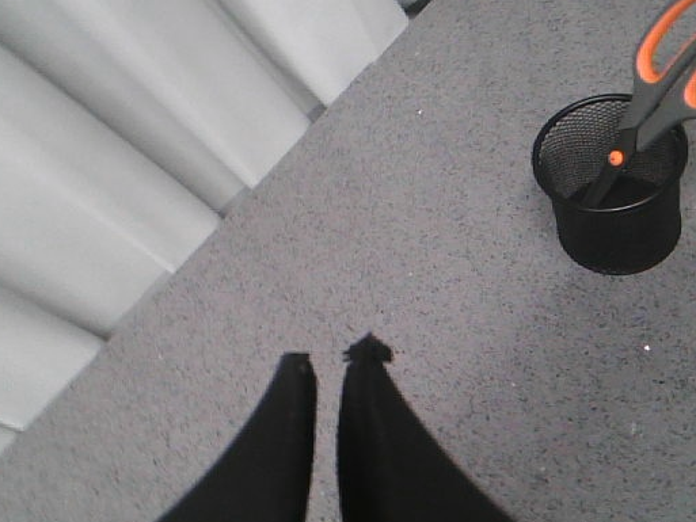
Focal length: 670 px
Query: Estimate the camera's range to the point at 692,416. Roughly is fine.
Result: 0.42 meters
Query: At what distance from the camera does the point at 269,453 appear? Roughly is fine.
Result: 0.08 meters
Query: camera to the point at 464,8 distance pls
Roughly is fine.
Result: 0.65 meters
Query: For this image, is the camera closer to the point at 428,324 or not, when compared with the point at 688,427?
Result: No
